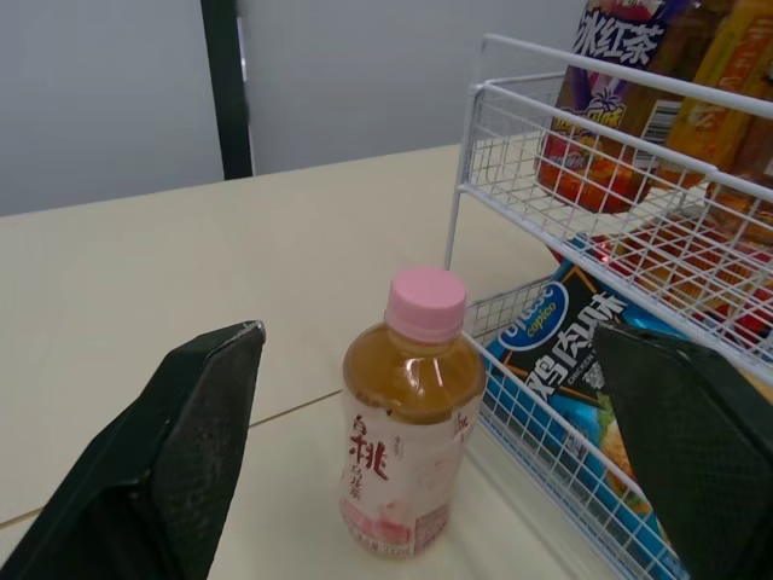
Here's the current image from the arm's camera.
**Checking: how far is the cap from my camera right now, in millimeters?**
176 mm.

**Checking: how far is the blue snack bag from my camera right now, in millimeters?**
276 mm.

**Checking: how far is the pink-capped bottle from my camera right now, in millimeters?**
183 mm.

